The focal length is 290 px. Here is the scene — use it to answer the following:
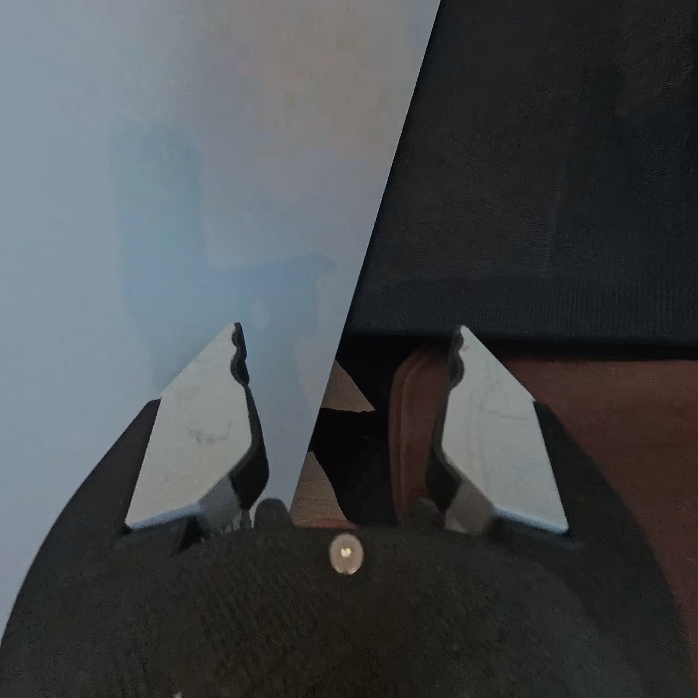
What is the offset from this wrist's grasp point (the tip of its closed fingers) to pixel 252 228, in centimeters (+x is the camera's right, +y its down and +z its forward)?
(-7.7, -8.1, 8.1)

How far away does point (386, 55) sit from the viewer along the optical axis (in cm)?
30.4

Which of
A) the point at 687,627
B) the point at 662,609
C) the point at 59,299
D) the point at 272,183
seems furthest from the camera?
the point at 272,183

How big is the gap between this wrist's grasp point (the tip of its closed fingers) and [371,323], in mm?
125

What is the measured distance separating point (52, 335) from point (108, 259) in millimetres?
55

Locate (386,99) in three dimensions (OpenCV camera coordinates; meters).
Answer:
(0.039, -0.259, 0.304)

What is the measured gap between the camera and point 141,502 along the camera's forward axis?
0.199 feet

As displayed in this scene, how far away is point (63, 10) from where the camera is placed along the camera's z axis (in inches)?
6.83

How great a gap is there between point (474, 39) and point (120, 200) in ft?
1.247

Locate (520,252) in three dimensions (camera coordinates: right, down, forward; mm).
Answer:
(127, -71, 216)

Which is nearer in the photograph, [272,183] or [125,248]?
[125,248]

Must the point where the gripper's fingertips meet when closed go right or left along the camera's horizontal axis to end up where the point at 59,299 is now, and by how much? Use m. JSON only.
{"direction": "left", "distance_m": 0.171}

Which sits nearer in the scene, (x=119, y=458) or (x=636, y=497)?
(x=119, y=458)

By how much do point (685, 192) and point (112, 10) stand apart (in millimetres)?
368

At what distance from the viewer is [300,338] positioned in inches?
10.04

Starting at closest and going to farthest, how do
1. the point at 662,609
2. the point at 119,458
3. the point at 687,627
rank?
the point at 662,609 → the point at 119,458 → the point at 687,627

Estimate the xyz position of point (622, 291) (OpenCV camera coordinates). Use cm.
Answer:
(16.3, -3.4, 17.4)

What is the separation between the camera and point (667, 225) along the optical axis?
0.561ft

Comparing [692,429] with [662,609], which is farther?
[692,429]

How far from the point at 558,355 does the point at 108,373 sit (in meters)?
0.294

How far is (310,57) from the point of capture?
0.259 meters

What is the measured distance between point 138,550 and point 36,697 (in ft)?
0.058

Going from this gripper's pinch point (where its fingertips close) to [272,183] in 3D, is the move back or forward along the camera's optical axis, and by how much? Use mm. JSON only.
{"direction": "forward", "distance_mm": 89}

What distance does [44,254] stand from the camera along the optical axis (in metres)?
0.170

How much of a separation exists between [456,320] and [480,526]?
0.186m

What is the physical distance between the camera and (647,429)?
0.153 metres

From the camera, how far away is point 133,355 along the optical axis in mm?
192
